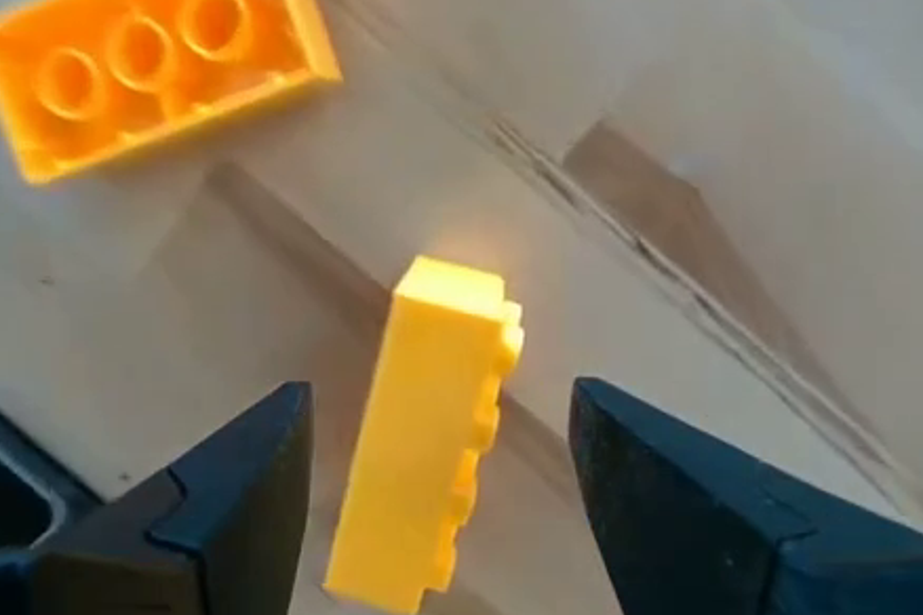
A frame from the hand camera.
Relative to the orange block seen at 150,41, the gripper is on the right.
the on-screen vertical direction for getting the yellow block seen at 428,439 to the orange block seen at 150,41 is up
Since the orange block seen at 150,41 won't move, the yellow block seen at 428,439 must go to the left in the image to meet it.
